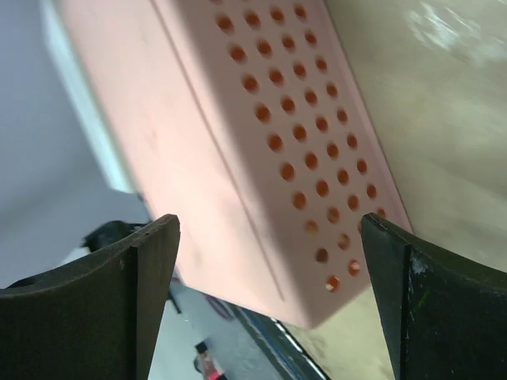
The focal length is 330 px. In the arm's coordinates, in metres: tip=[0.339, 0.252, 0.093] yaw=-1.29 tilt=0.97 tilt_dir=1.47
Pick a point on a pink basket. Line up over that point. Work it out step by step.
Pink basket: pixel (223, 82)
Spot straight below the gripper: (269, 219)
Offset right in the image ≈ -0.033 m
Offset up in the image ≈ 0.054 m
Image right, in the arm's axes = (cos(yaw), sin(yaw)) = (cos(-1.29), sin(-1.29)) = (0.277, -0.961)
Image up, in the arm's axes = (-sin(yaw), cos(yaw)) = (0.961, 0.277)
Move = offset right × image right + offset up × image up = -0.033 × (0.277, -0.961) + 0.054 × (0.961, 0.277) = (0.043, 0.047) m
Goal = tip + move = (0.339, 0.252) + (0.043, 0.047) = (0.382, 0.299) m
Distance to move = √(0.043² + 0.047²) = 0.064 m
Lined up to begin with (within 0.02 m)? 0.064 ≥ 0.02, so no
